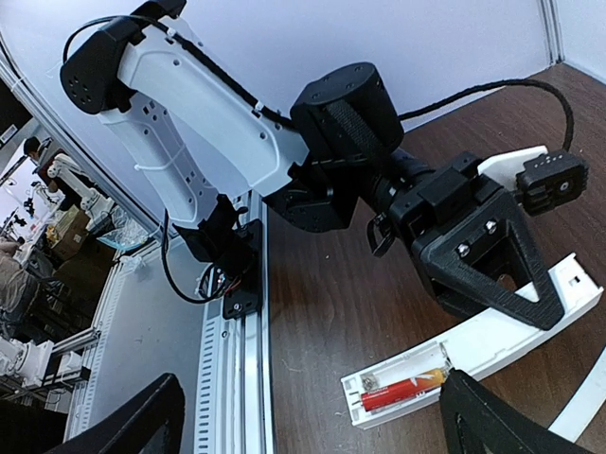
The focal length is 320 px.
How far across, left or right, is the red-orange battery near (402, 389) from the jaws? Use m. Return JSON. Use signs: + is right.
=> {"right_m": 0.045}
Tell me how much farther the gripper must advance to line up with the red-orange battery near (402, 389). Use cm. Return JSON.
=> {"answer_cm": 3.4}
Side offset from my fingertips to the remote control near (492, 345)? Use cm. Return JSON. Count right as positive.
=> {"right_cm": 9.0}
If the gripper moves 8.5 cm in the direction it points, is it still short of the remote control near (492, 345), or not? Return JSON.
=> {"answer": false}
